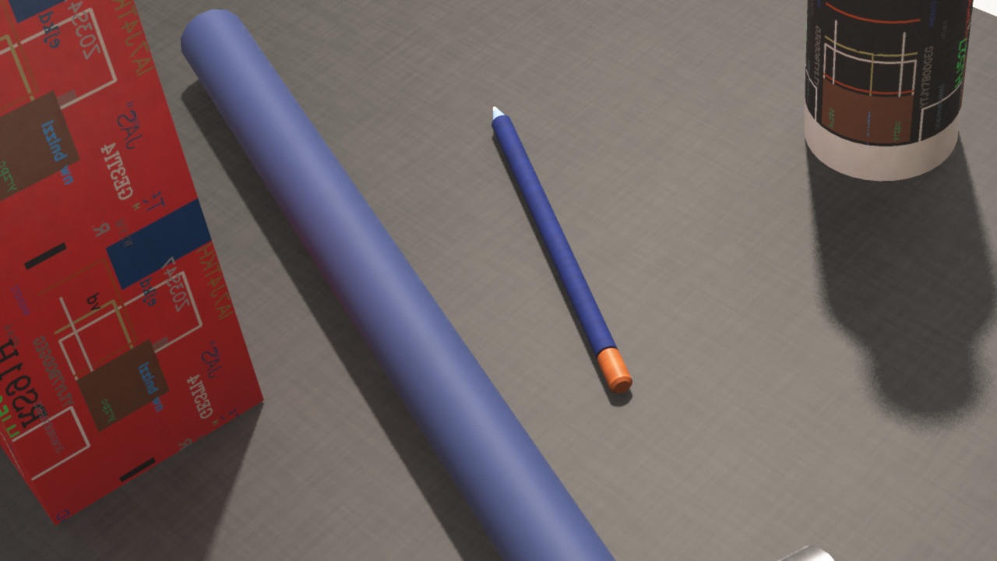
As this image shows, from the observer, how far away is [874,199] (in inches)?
21.15

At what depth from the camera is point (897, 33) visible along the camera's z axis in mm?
500

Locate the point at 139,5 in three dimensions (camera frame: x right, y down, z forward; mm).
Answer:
(-141, -108, 656)

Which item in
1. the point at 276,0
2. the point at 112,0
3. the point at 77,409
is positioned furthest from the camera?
the point at 276,0

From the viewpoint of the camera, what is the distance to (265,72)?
579 mm

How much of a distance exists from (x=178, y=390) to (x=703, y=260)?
167mm

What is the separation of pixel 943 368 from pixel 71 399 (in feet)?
0.813

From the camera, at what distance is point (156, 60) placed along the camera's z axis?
63.1 centimetres

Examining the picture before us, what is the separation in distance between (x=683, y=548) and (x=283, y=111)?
20.8 centimetres

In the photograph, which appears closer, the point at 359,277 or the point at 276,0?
the point at 359,277

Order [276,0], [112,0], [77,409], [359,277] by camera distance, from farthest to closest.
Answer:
1. [276,0]
2. [359,277]
3. [77,409]
4. [112,0]

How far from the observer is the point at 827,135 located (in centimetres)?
54.2

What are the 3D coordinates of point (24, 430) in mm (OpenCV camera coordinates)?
(-128, 41, 453)

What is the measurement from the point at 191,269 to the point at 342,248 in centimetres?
6.7

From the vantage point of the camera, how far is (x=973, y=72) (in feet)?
1.886

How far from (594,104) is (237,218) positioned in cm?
13.0

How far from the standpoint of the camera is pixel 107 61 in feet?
1.326

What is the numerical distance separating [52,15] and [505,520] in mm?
170

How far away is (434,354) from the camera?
0.477 meters

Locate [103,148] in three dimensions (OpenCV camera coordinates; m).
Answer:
(-0.099, -0.033, 0.417)

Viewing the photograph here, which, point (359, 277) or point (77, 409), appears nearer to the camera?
point (77, 409)

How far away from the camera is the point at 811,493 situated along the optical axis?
460 millimetres

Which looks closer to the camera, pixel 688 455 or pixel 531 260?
pixel 688 455
